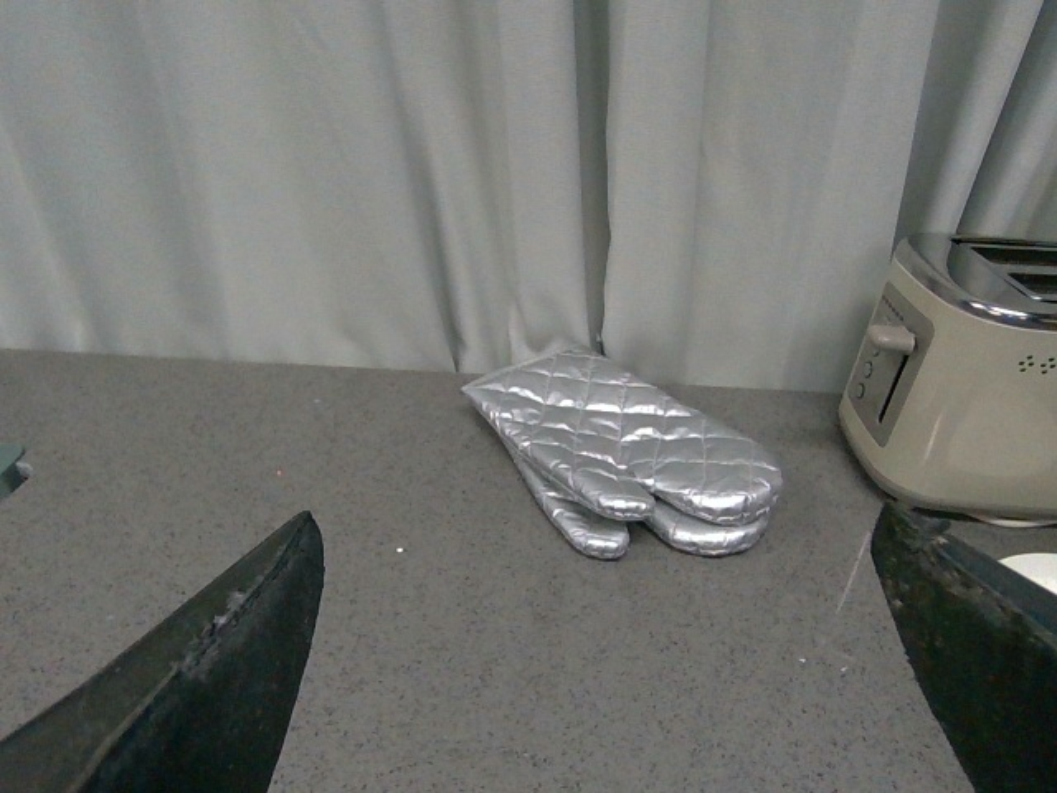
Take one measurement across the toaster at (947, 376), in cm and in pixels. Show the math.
Actual size ≈ 22.4 cm
Endpoints: (947, 237), (947, 509)
Size in the image = 509 - 237 = 272 px
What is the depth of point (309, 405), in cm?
64.9
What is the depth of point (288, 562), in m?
0.08
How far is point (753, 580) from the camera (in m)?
0.47
